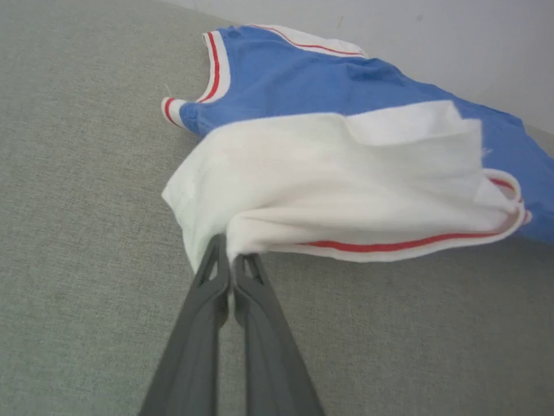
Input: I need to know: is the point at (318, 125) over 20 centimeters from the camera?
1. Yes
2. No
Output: 2.
